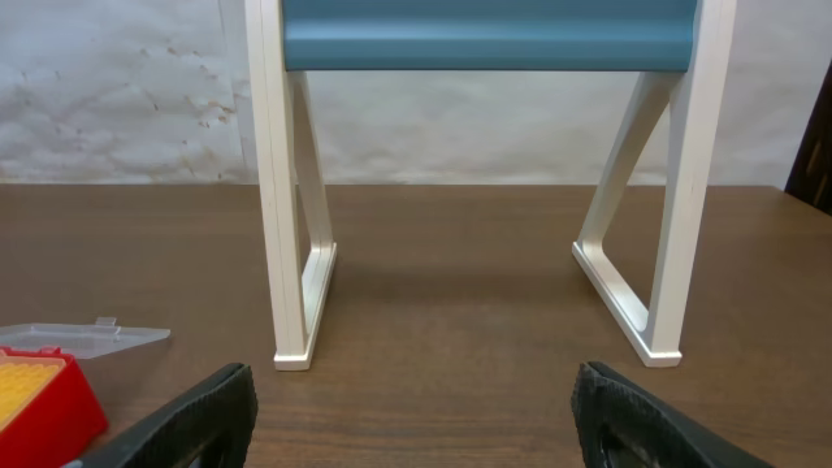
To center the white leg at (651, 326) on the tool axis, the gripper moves 176mm right and 134mm down.
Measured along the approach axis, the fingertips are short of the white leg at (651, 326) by 183mm.
